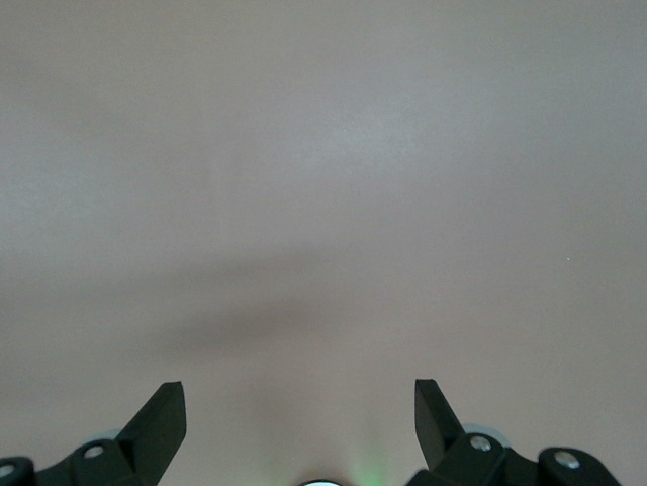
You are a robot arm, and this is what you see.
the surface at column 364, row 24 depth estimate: 23.7 inches
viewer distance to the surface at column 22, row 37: 23.8 inches
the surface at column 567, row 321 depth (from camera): 26.7 inches
